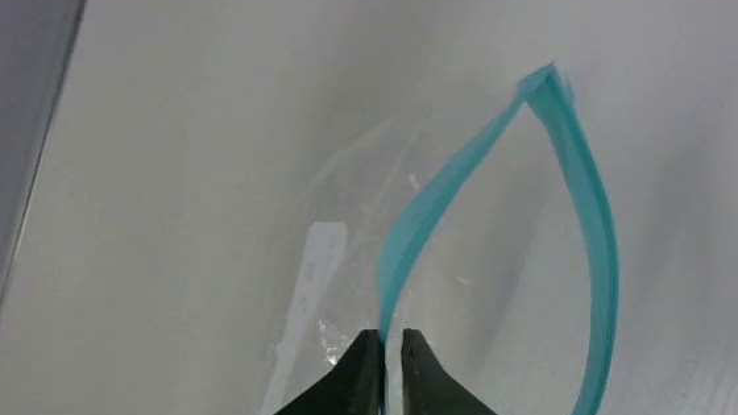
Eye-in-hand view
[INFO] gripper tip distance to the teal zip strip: 19 centimetres
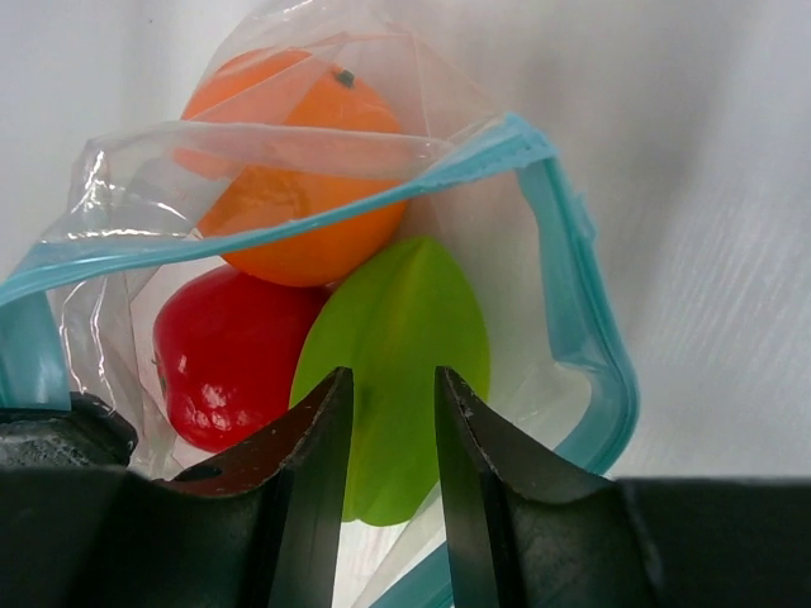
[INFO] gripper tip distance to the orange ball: 6 centimetres
